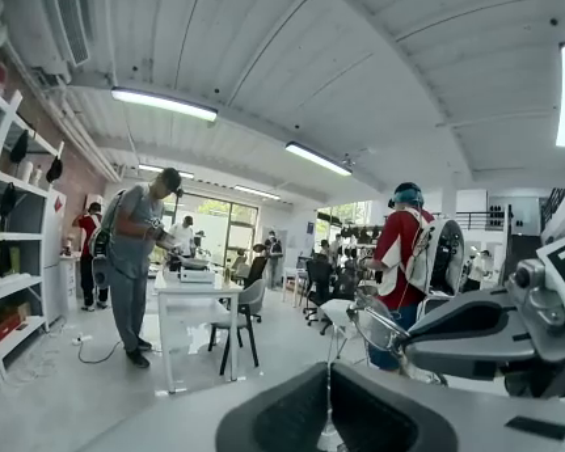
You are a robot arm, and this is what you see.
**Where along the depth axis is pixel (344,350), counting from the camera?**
Roughly 2.02m.

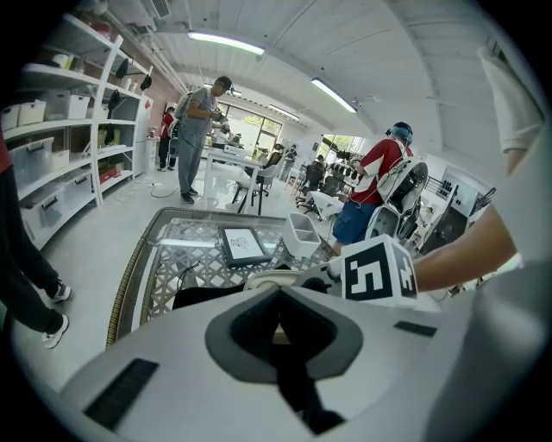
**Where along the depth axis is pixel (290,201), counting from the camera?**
Roughly 3.25m.

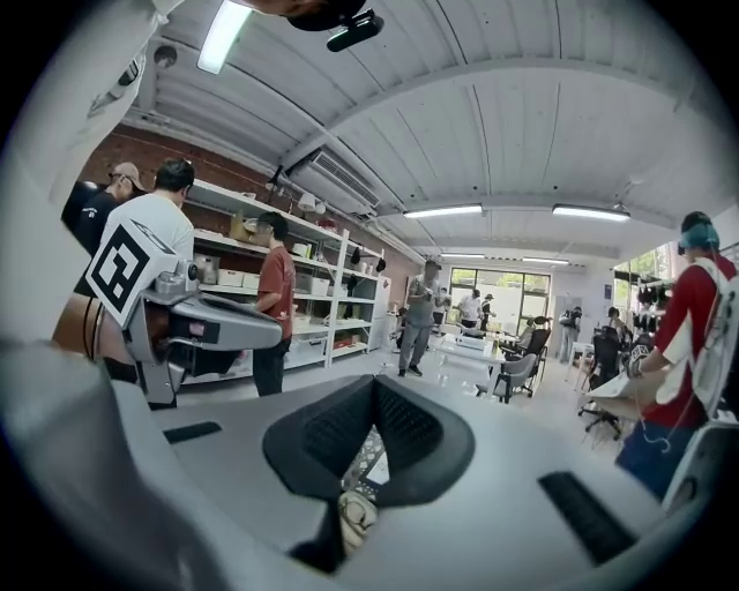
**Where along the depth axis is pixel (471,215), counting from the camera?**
Roughly 2.86m.

